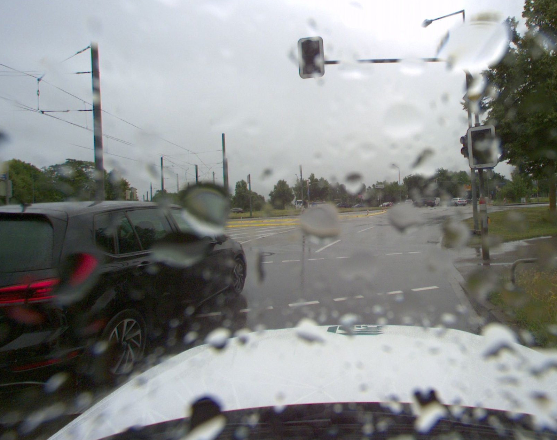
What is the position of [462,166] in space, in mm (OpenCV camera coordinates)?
(4490, -1263, 7421)

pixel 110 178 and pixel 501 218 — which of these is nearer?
pixel 501 218

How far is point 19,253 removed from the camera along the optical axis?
267cm

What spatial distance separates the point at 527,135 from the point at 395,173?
30.4 metres

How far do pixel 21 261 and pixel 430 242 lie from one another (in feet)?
36.0

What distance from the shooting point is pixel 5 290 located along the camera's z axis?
8.52ft

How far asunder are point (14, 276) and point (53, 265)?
0.21m

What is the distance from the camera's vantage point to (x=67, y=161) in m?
82.5

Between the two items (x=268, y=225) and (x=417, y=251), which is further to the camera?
(x=268, y=225)

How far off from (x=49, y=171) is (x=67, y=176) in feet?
17.0

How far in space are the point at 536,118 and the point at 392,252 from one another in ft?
31.0

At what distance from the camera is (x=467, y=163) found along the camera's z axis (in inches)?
288

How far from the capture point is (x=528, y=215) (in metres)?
19.2

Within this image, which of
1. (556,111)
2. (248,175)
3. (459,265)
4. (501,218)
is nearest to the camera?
(459,265)

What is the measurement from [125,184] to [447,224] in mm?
79663

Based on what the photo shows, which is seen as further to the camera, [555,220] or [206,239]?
[555,220]

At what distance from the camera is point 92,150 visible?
15.9 meters

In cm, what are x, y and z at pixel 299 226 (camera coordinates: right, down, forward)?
(154, 33, 2097)

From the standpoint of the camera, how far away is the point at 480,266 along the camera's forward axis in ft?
22.0

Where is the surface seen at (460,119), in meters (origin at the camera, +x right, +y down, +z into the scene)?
(4.54, -2.46, 7.50)

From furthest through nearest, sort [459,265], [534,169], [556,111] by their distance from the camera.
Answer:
[534,169], [556,111], [459,265]

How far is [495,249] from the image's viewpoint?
333 inches

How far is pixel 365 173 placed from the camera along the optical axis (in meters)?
43.8
